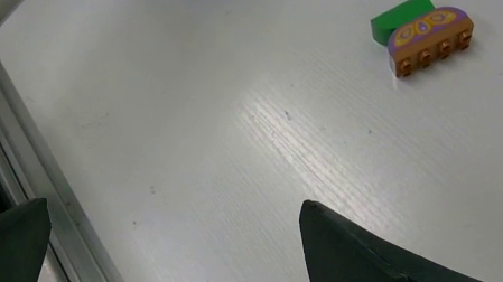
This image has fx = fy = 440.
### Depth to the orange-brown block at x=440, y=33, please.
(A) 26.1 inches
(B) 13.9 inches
B

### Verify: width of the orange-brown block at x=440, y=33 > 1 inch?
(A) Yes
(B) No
A

